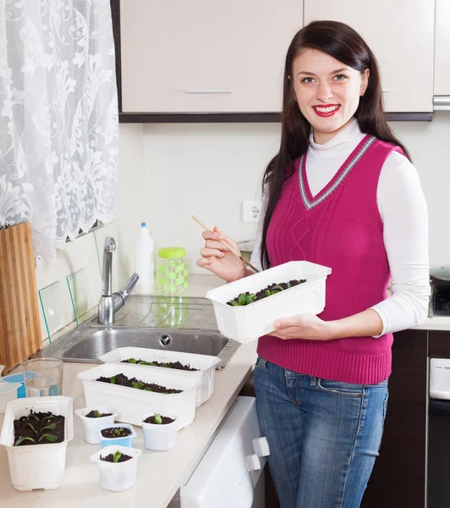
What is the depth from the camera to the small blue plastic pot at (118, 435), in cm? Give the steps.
Edges: (100, 435), (136, 435)
Physical size across the line of sight ≈ 6.7 cm
Apparent size = 136 - 100 = 36 px
Focal length ≈ 740 px
Depth = focal length * physical size / apparent size = 740 * 6.7 / 36 = 137.7 cm
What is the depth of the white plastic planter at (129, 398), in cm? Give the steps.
Edges: (78, 377), (197, 393)
Physical size across the line of sight ≈ 24.7 cm
Apparent size = sqrt((197 - 78)^2 + (393 - 377)^2) = 120 px
Depth = focal length * physical size / apparent size = 740 * 24.7 / 120 = 152.3 cm
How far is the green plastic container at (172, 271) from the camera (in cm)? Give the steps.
Edges: (172, 247), (172, 295)
Physical size across the line of sight ≈ 17.5 cm
Apparent size = 295 - 247 = 48 px
Depth = focal length * physical size / apparent size = 740 * 17.5 / 48 = 269.8 cm
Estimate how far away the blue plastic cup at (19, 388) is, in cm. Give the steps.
Edges: (18, 373), (18, 398)
Physical size across the line of sight ≈ 5.6 cm
Apparent size = 398 - 373 = 25 px
Depth = focal length * physical size / apparent size = 740 * 5.6 / 25 = 165.8 cm
